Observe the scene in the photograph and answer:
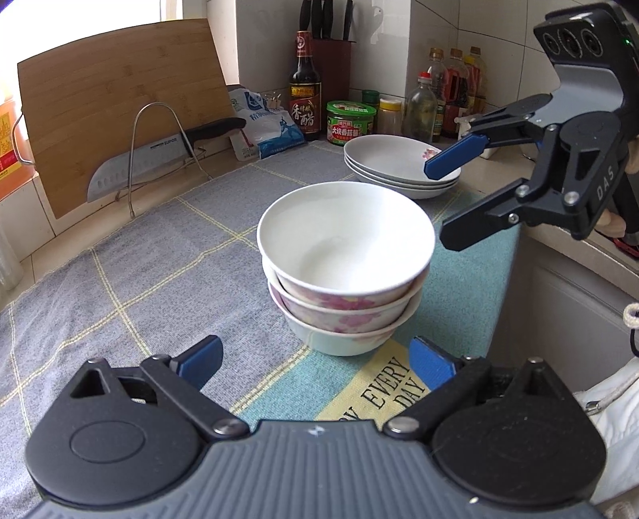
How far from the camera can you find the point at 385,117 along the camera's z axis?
1.857ft

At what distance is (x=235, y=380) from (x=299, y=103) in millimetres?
536

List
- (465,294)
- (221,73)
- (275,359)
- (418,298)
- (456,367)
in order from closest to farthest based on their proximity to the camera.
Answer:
(456,367)
(418,298)
(275,359)
(465,294)
(221,73)

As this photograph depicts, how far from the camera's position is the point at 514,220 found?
111 millimetres

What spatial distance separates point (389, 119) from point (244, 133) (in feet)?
0.99

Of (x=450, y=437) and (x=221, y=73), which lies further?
(x=221, y=73)

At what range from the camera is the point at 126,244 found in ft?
1.03

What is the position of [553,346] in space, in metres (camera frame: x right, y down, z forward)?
(0.585, 0.195, 0.541)

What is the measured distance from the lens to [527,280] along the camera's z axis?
52.7 centimetres

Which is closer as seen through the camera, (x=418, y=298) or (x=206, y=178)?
(x=418, y=298)

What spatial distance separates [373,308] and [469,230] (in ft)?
0.21

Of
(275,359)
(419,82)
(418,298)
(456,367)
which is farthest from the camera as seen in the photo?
(419,82)

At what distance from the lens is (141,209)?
38.3 centimetres

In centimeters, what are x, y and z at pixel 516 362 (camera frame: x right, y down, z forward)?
(53.6, 25.4, 63.6)

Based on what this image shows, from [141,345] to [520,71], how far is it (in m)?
1.12

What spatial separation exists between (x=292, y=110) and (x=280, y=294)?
0.51 meters

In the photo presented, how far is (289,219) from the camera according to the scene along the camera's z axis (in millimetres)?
211

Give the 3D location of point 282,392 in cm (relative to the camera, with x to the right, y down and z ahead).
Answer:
(-2.3, 8.5, 18.9)

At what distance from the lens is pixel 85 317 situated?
0.23 metres

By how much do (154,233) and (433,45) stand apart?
2.365 ft

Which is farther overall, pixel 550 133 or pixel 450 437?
pixel 550 133

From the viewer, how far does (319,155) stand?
520 millimetres

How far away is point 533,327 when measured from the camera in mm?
565
